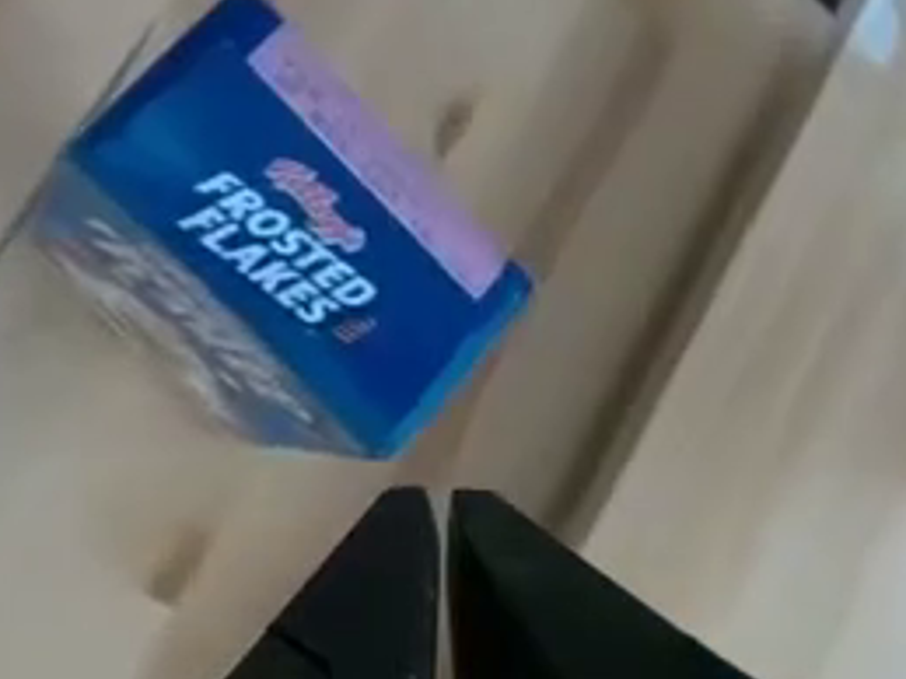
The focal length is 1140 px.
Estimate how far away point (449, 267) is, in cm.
18.8
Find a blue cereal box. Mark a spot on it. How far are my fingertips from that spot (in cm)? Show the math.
Where the fingertips would meet: at (462, 553), depth: about 10.9 cm
Blue cereal box: at (246, 222), depth: about 17.8 cm
Ahead = object depth - fingertip depth = 17.8 - 10.9 = 6.9 cm
Right of the fingertips: about -2.7 cm
Down from the fingertips: about -4.0 cm
Total distance = sqrt(ahead^2 + right^2 + down^2) = sqrt(6.9^2 + (-2.7)^2 + (-4.0)^2) = 8.4 cm
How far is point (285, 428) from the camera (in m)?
0.23
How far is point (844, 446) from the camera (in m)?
0.31
